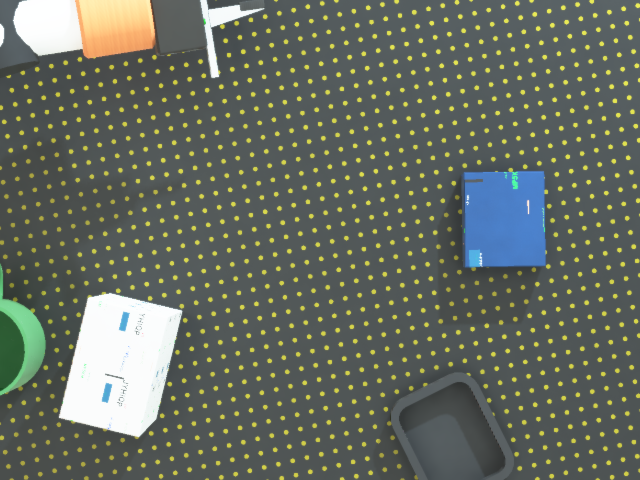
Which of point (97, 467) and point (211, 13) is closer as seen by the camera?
point (211, 13)

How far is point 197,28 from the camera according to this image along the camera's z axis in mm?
1722

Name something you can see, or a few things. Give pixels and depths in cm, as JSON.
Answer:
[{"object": "box", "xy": [503, 219], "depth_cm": 182.5}]

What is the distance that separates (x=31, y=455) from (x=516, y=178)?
1.611 feet

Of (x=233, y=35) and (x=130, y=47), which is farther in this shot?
(x=233, y=35)

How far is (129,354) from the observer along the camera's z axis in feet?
5.494

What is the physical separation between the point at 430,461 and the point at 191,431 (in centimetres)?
21.2

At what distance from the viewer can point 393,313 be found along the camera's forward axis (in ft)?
6.086

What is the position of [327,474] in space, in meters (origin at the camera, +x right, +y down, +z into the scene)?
(0.007, 0.207, 1.854)

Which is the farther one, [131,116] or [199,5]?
[131,116]

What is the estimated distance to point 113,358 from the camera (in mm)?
1675

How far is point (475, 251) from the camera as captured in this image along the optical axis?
182.5cm

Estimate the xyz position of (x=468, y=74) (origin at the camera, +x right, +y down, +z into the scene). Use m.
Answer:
(0.131, -0.146, 1.856)

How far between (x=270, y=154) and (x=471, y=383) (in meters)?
0.268

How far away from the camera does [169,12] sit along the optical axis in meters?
1.718

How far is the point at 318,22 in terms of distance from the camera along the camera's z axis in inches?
73.08

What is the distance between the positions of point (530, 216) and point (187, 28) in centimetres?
34.5

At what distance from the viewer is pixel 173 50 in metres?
1.721
